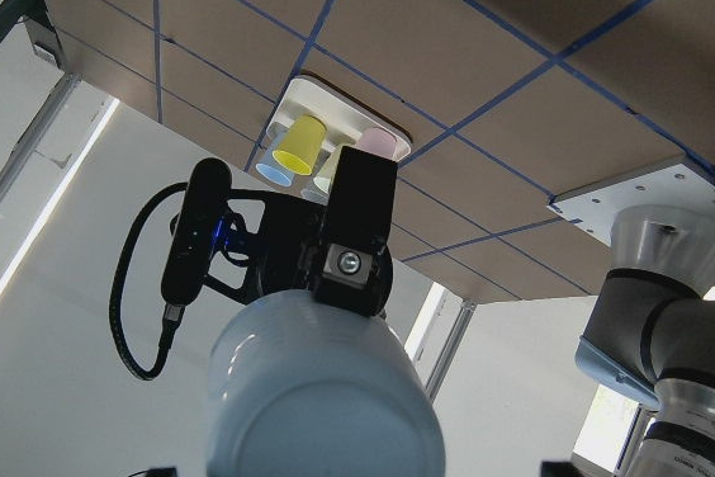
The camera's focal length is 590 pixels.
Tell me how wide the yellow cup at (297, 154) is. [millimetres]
64 millimetres wide.
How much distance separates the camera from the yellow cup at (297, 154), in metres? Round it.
The depth is 1.02 metres.
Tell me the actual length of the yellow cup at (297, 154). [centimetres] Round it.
Maybe 10 centimetres.
